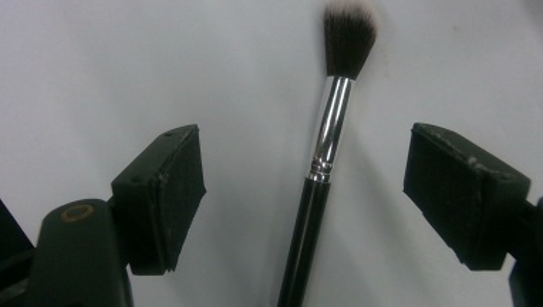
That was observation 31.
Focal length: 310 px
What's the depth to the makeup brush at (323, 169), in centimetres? 13.4 centimeters
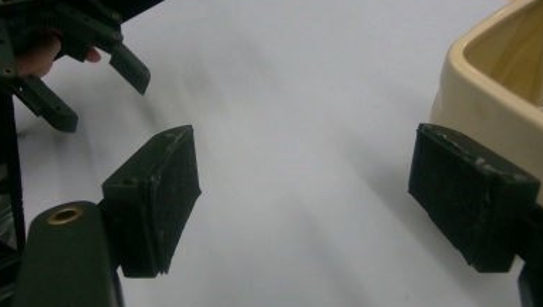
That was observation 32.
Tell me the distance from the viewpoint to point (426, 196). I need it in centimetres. 9.4 centimeters
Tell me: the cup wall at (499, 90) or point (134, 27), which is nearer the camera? The cup wall at (499, 90)
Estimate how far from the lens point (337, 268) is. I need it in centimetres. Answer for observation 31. 14.7 centimeters
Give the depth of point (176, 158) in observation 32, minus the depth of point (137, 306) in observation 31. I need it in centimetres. -7.4 centimeters
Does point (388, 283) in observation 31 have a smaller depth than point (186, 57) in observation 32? Yes
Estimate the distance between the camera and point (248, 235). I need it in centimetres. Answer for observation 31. 15.1 centimeters
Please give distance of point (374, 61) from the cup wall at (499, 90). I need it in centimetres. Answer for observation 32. 19.0 centimeters
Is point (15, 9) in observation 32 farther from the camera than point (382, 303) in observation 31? Yes
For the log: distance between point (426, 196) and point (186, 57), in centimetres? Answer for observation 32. 34.4 centimeters
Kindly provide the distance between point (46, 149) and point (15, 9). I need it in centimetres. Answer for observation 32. 17.1 centimeters
